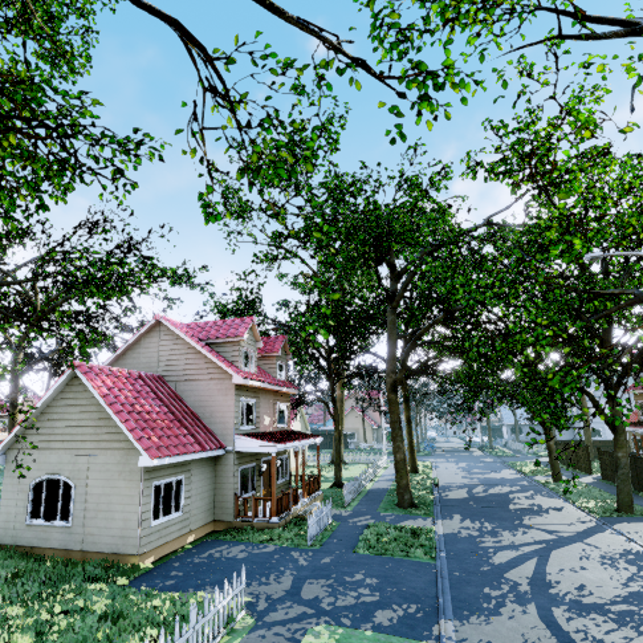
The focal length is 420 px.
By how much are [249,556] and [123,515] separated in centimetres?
438

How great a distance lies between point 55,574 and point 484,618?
448 inches

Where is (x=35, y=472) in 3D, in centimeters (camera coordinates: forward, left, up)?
(1449, 1032, -546)

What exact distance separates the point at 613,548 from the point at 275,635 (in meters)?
13.3

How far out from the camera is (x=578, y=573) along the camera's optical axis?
43.4 ft

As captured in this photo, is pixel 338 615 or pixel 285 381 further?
pixel 285 381

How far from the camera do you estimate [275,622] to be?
963cm

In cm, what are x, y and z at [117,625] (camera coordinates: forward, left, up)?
(882, 444, -658)

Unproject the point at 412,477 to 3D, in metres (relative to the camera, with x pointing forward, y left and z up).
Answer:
(34.00, -7.07, -12.46)

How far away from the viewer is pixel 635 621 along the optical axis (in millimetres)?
10178

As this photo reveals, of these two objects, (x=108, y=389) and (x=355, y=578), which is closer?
(x=355, y=578)

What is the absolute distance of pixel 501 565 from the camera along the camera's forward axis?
1393cm

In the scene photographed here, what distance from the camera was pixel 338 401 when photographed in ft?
150

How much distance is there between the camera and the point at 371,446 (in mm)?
67985

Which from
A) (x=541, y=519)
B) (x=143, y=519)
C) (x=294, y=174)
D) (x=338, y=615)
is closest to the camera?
(x=294, y=174)

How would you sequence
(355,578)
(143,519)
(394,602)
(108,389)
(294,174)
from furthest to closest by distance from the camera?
(108,389) > (143,519) > (355,578) > (394,602) > (294,174)

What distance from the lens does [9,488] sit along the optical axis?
1460 centimetres

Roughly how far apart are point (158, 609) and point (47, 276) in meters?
8.71

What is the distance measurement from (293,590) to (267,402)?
1163cm

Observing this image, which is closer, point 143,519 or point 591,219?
point 143,519

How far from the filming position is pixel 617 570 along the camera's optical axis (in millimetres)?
13488

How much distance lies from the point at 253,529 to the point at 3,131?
15941 millimetres

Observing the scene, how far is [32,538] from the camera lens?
13.9m
